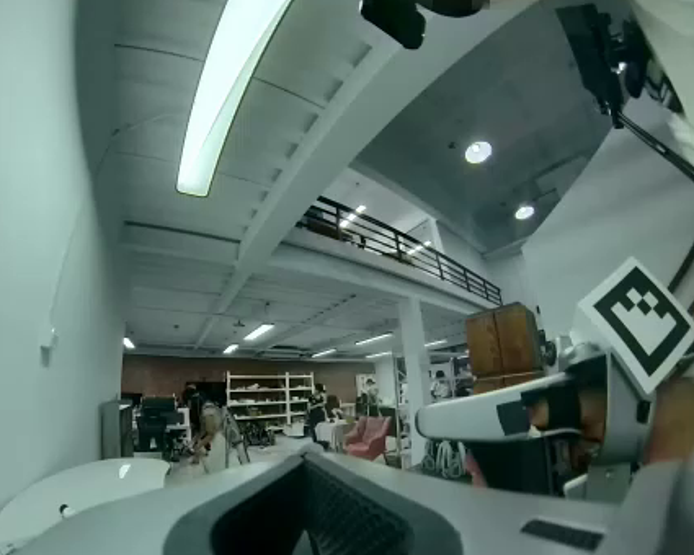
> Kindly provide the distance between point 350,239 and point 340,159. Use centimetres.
Approximately 213.5 cm
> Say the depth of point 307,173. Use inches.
Approximately 58.0 in
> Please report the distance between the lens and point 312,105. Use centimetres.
Approximately 128.4 cm
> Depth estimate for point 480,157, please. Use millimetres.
Approximately 4652 mm
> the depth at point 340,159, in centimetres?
Approximately 140.0 cm
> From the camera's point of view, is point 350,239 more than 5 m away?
Nope
